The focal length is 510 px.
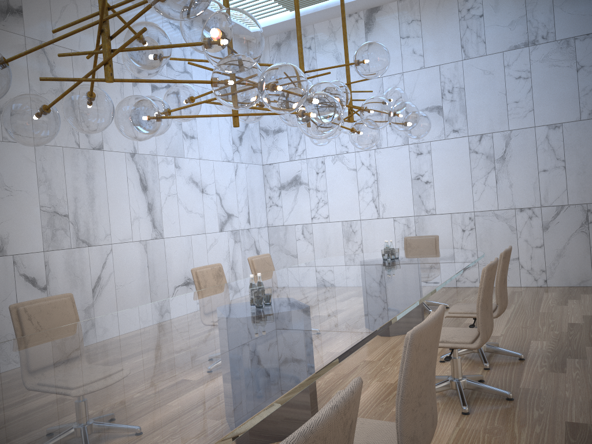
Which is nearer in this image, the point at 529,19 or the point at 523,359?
the point at 523,359

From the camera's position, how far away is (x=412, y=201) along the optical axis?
29.3 ft

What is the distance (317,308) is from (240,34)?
1.74 m

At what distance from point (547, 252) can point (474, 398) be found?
16.6 feet

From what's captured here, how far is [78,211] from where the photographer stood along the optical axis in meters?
6.41

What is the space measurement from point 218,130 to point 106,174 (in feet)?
8.92

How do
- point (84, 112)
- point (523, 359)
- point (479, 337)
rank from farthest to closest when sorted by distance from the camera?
point (523, 359)
point (479, 337)
point (84, 112)

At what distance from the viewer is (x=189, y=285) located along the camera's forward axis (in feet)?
26.7

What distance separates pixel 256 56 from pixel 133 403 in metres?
1.51

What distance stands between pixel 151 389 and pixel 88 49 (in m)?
6.04

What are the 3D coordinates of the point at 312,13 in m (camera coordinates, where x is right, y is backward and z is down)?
(0.29, -9.15, -3.72)

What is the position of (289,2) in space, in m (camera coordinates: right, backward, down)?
(-0.10, -8.83, -3.78)

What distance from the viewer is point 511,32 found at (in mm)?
8066

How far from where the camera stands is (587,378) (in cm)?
394

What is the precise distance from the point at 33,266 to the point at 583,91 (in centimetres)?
789

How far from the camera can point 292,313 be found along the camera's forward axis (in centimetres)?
312

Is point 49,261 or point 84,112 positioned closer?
point 84,112

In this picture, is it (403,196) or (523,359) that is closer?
(523,359)

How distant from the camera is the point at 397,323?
5725 millimetres

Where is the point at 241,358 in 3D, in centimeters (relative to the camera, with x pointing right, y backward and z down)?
(-24, -221, 59)

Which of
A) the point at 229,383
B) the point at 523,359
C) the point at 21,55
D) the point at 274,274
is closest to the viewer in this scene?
the point at 229,383

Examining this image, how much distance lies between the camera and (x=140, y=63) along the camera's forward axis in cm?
305

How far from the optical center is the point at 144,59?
3.02 m
